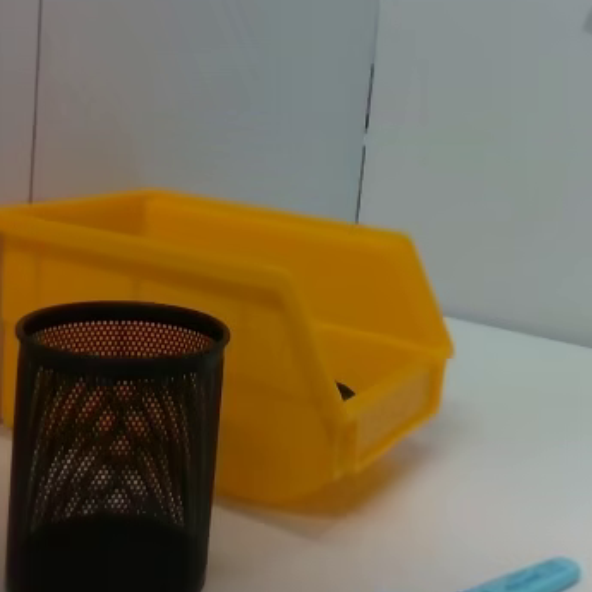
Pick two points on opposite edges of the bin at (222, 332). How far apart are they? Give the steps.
True size ≈ 7.7 cm
Edges: (13, 450), (215, 460)
Apparent size = √((215 − 13)² + (460 − 450)²) = 202 px
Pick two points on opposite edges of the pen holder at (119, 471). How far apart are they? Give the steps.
True size ≈ 7.7 cm
Edges: (12, 450), (214, 459)
Apparent size = √((214 − 12)² + (459 − 450)²) = 202 px
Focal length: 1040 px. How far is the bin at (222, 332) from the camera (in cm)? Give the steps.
Distance = focal length × true size ÷ apparent size = 1040 × 7.7 ÷ 202 = 39.6 cm
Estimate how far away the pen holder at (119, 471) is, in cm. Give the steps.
Distance = focal length × true size ÷ apparent size = 1040 × 7.7 ÷ 202 = 39.6 cm
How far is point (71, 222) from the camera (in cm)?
59.4
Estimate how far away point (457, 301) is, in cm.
92.1
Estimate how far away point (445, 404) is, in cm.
69.0
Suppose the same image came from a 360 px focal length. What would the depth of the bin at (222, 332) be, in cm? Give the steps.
Distance = focal length × true size ÷ apparent size = 360 × 7.7 ÷ 202 = 13.7 cm
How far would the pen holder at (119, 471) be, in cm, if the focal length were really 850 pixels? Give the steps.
Distance = focal length × true size ÷ apparent size = 850 × 7.7 ÷ 202 = 32.4 cm
